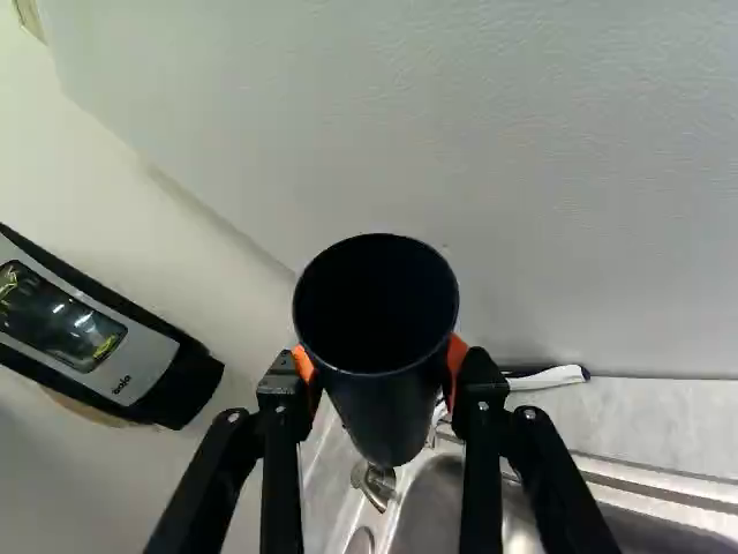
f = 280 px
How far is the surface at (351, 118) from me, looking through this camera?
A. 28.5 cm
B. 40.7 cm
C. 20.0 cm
C
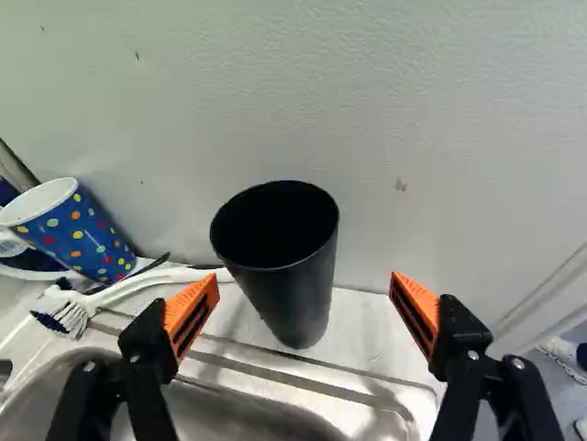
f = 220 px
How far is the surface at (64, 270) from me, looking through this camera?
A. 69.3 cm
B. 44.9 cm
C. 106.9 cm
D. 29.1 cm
D
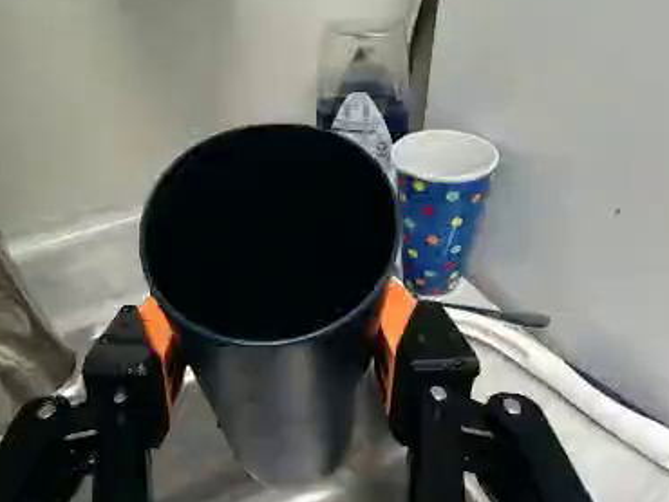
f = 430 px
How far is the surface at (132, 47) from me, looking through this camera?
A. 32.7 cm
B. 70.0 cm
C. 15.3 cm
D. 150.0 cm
A
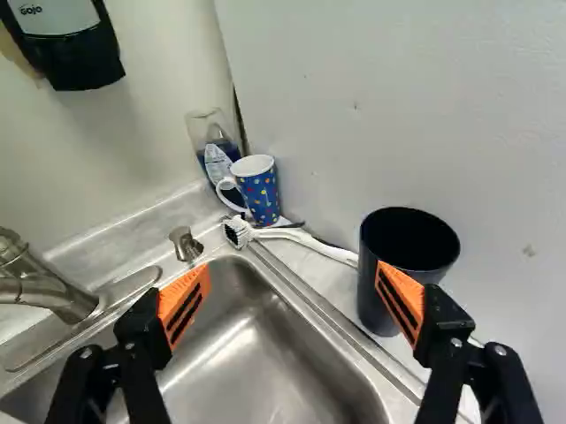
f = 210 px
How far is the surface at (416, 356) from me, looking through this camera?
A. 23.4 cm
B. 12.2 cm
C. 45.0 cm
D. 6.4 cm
B
